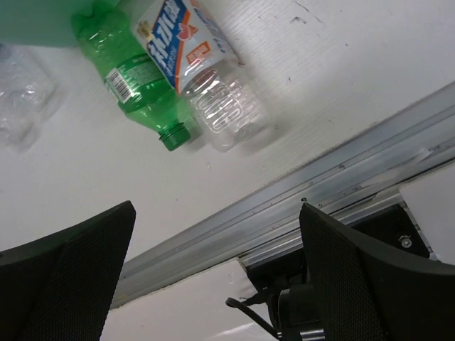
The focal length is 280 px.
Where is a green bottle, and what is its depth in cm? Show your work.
Location: (149, 102)
Endpoints: (91, 15), (180, 145)
Apparent span = √((180 − 91)² + (145 − 15)²) = 158 px
Actual span ≈ 15.7 cm
Depth = focal length × actual span ÷ apparent span = 280 × 15.7 ÷ 158 = 27.8 cm
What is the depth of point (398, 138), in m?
0.279
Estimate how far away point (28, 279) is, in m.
0.072
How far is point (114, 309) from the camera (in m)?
0.460
